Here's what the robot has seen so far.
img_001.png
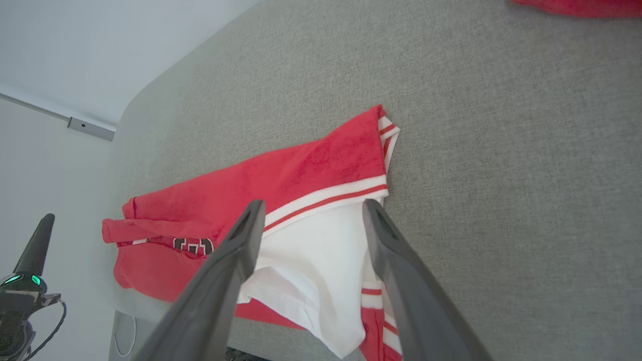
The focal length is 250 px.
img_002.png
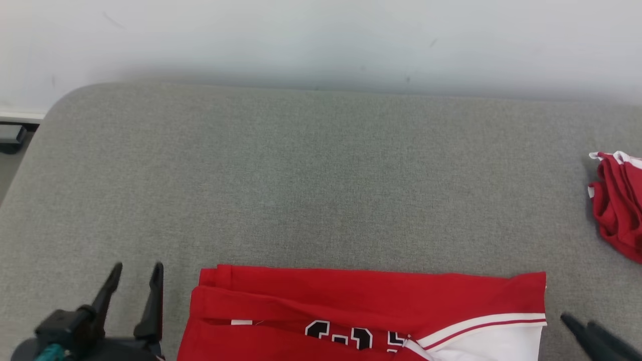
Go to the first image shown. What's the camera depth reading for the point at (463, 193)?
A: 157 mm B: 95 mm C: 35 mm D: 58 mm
A: 157 mm

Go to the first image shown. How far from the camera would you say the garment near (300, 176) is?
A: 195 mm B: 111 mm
A: 195 mm

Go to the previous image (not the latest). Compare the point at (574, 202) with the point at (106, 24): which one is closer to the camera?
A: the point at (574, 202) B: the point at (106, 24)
A: the point at (574, 202)

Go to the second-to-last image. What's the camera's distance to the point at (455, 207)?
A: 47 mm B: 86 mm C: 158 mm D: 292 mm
C: 158 mm

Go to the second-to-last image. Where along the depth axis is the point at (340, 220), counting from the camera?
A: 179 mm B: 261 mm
A: 179 mm

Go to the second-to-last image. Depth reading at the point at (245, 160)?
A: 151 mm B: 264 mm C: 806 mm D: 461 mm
B: 264 mm

